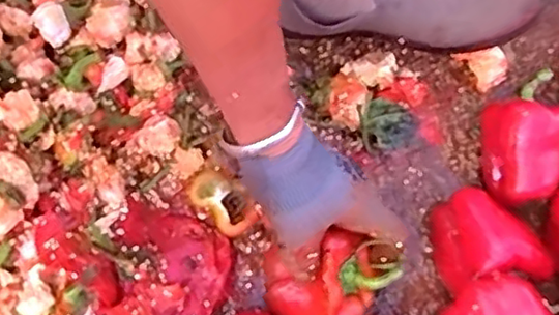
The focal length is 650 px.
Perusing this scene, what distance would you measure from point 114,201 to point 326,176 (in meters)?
0.19

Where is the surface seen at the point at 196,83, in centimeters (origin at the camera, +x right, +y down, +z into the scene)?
(-7.7, -6.8, 58.6)

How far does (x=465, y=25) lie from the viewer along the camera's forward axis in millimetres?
488

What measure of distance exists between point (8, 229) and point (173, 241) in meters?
0.13

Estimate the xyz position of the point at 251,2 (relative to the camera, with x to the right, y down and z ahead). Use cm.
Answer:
(-1.5, -7.9, 32.8)

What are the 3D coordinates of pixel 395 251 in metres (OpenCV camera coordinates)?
(0.083, 0.067, 0.494)

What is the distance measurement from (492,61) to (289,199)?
25.0 centimetres

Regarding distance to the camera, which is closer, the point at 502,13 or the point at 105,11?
the point at 502,13

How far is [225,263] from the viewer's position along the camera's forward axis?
1.807 feet

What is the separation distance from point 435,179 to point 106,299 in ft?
0.95

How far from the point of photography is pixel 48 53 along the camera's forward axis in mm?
572

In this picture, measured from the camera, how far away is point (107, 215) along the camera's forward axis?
1.763ft

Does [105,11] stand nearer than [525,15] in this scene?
No

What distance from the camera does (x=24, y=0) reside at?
56.5 centimetres

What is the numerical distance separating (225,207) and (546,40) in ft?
1.10

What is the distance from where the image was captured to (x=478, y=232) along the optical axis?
510mm

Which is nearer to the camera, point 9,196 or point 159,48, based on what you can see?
point 9,196

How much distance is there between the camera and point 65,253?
0.50 meters

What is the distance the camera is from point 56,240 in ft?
1.65

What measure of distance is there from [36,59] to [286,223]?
272mm

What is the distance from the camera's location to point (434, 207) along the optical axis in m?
0.57
